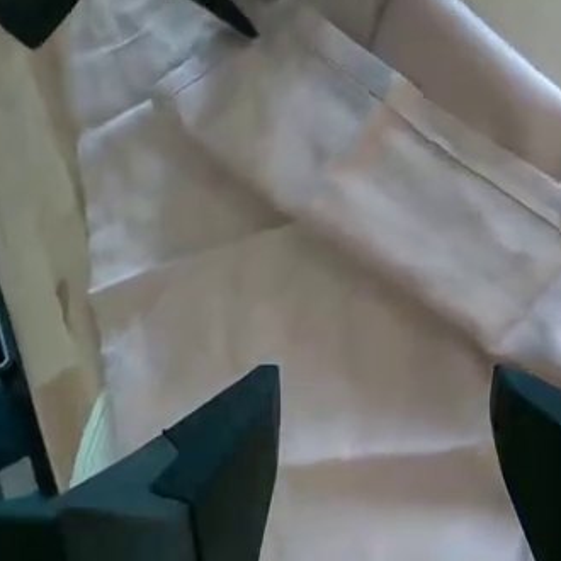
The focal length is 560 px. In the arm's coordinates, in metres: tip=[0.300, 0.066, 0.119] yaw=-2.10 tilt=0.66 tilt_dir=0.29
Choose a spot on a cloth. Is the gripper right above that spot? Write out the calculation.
Cloth: at (381, 225)
Spot straight below the gripper: (527, 365)
Gap right in the image ≈ -0.063 m
Gap up in the image ≈ 0.062 m
Image right, in the arm's axes = (cos(yaw), sin(yaw)) = (cos(-2.10), sin(-2.10)) = (-0.505, -0.863)
Image up, in the arm's axes = (-sin(yaw), cos(yaw)) = (0.863, -0.505)
Move = gap right * image right + gap up * image up = -0.063 * (-0.505, -0.863) + 0.062 * (0.863, -0.505) = (0.085, 0.023) m
New position = tip + move = (0.300, 0.066) + (0.085, 0.023) = (0.385, 0.089) m
Length of the move = sqrt(0.085^2 + 0.023^2) = 0.088 m
Lined up (within 0.02 m)? 0.088 >= 0.02, so no
